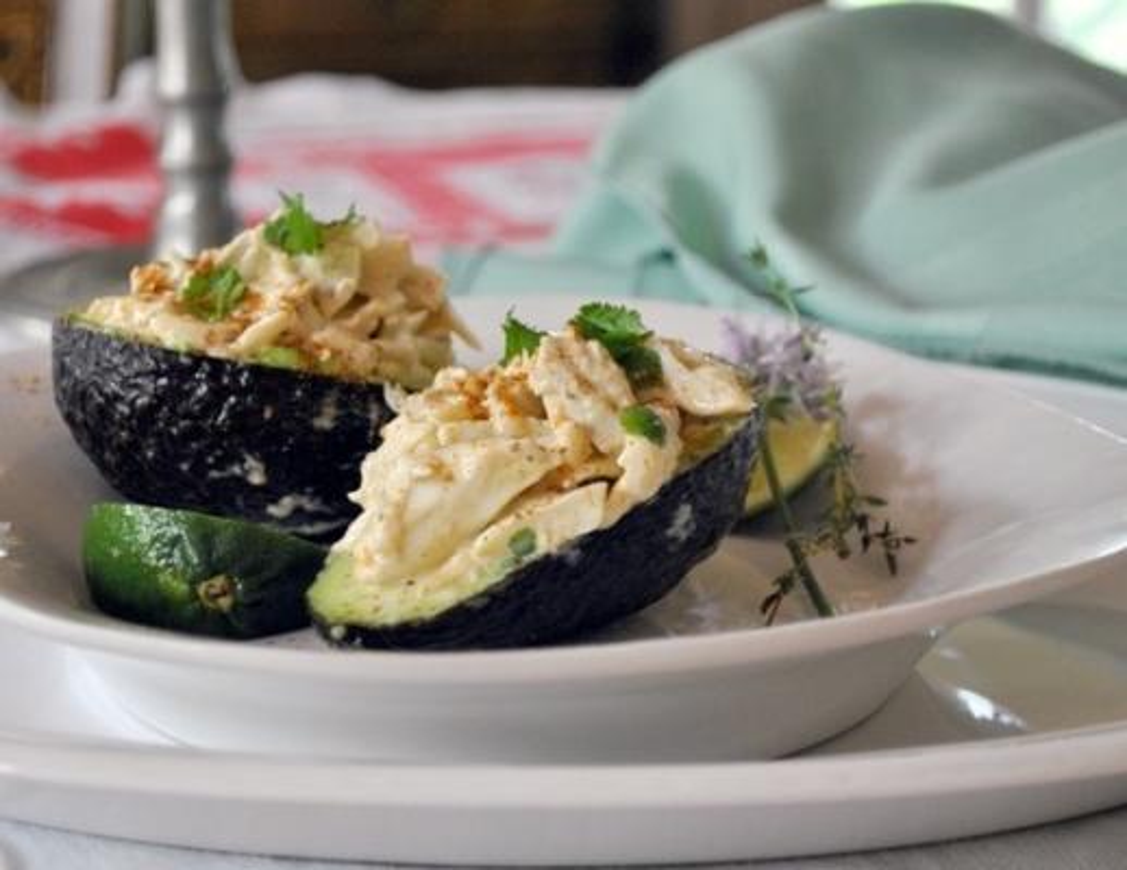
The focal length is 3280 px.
Depth check: is the avocado half at pixel column 564, row 573 in front of the cilantro sprig at pixel column 301, row 227 from the camera's point of view?
(A) Yes (B) No

A

Find the distance between the stuffed avocado half at pixel column 542, row 492 and the thyme sprig at pixel column 812, row 396.
(A) 34.0 centimetres (B) 17.7 centimetres

B

Estimate the distance from the camera to the stuffed avocado half at pixel column 542, row 492.
(A) 134.0 centimetres (B) 33.9 centimetres (C) 67.4 centimetres (D) 266.3 centimetres

C

